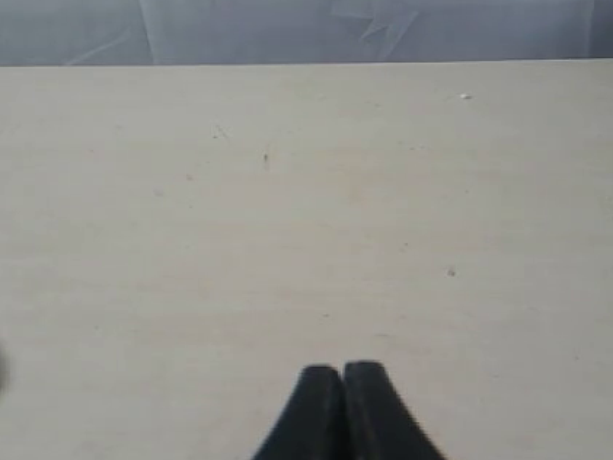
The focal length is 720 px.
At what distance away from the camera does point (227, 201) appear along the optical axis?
1.583ft

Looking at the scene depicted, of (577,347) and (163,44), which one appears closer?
(577,347)

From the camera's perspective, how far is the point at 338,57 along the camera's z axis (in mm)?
763

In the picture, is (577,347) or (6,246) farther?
(6,246)

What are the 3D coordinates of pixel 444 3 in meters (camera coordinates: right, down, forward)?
(0.139, -0.227, 0.715)

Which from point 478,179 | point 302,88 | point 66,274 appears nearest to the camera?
point 66,274

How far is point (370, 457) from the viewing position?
8.6 cm

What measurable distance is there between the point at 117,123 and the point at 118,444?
325 millimetres

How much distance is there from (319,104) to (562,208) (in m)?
0.23

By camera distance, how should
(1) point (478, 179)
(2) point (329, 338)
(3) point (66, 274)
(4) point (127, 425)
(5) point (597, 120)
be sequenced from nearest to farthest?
(4) point (127, 425), (2) point (329, 338), (3) point (66, 274), (1) point (478, 179), (5) point (597, 120)

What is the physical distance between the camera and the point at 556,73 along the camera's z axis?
0.62 metres

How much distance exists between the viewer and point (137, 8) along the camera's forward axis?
0.76 meters

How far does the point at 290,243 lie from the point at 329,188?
0.220 ft

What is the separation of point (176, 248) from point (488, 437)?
21.9 centimetres

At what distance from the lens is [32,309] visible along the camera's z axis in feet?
1.33

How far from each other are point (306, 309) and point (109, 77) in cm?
37.1

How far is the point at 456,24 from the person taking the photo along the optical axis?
72.6cm

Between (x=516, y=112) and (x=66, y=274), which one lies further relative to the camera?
(x=516, y=112)

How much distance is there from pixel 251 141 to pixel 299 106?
0.220 feet

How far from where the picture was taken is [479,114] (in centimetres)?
56.5

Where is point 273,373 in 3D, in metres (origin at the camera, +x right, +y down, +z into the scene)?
(-0.016, 0.070, 0.354)

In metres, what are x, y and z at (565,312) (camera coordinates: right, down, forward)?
(0.138, 0.044, 0.377)

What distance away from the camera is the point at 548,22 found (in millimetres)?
715
